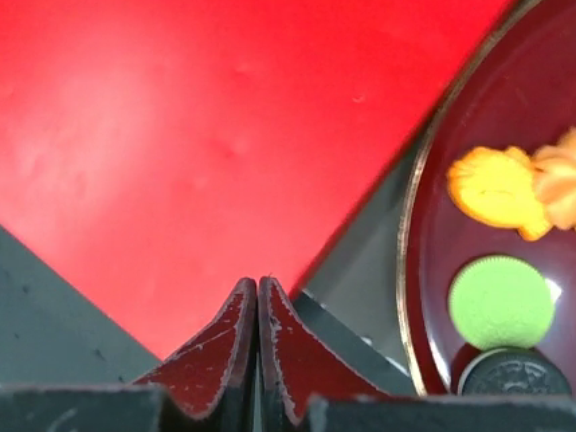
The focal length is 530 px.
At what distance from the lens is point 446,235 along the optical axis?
0.246 m

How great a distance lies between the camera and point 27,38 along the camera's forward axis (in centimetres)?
21.5

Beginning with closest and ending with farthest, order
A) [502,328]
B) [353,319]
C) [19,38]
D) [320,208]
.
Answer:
[320,208]
[19,38]
[502,328]
[353,319]

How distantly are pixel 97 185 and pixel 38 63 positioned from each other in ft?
0.192

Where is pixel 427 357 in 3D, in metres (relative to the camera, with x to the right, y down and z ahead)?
(0.063, 0.064, 0.239)

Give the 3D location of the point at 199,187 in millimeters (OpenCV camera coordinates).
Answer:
(-34, -11, 200)

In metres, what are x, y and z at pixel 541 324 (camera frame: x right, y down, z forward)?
(0.112, 0.048, 0.235)

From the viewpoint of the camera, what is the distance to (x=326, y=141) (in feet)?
0.629

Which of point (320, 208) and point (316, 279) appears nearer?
point (320, 208)

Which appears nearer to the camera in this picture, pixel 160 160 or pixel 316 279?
pixel 160 160

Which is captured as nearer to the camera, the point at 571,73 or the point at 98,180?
the point at 98,180

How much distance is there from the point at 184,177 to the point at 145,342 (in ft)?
0.215

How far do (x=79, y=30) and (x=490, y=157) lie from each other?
18.1 cm

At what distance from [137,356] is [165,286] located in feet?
0.332

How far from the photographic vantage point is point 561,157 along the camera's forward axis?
0.223 m

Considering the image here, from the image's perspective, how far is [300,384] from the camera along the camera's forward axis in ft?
0.256

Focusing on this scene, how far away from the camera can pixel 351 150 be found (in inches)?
7.47

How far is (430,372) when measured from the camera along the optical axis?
0.775 ft

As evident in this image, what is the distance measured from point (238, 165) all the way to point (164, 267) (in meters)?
0.048

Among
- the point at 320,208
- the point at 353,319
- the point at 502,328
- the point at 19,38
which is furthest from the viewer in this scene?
the point at 353,319

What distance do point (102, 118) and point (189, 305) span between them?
0.269 feet

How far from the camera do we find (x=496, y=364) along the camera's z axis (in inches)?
8.94

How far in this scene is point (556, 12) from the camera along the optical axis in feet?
0.782
